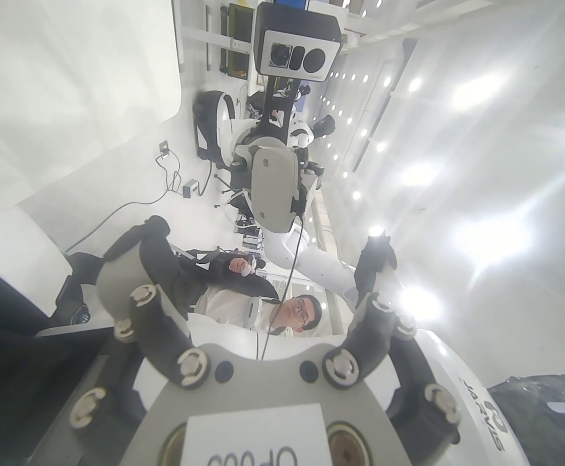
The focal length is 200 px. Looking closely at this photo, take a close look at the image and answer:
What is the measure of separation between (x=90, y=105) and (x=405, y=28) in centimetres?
651.5

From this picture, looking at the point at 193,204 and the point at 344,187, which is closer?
the point at 193,204

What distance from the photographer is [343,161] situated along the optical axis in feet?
19.769

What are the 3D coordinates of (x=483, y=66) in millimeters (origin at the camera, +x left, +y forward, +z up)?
(-3517, 3265, 2733)

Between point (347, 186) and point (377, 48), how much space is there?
347.0 centimetres

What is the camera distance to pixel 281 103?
0.213 metres

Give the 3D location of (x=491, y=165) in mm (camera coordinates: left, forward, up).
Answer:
(-3473, 3104, 1037)

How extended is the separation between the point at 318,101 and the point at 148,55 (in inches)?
271.27

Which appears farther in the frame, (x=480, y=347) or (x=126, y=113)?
(x=480, y=347)

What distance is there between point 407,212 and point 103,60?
202.88 inches

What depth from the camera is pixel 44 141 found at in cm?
20.2

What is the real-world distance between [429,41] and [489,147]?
2701 millimetres

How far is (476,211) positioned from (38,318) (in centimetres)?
481.4

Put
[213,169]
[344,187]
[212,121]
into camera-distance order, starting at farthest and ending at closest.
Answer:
[344,187]
[213,169]
[212,121]

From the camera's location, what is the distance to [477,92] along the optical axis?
3324mm

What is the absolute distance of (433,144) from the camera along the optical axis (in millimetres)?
3874

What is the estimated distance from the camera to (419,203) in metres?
4.093

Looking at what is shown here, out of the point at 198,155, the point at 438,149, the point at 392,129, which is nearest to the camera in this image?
the point at 198,155

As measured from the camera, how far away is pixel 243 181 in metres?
0.163

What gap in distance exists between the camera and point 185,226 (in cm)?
222.7

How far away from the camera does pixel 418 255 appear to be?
4072mm

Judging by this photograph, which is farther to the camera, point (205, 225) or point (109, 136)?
point (205, 225)

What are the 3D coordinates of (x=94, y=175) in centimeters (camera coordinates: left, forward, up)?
(93.6, 104.1, 29.4)
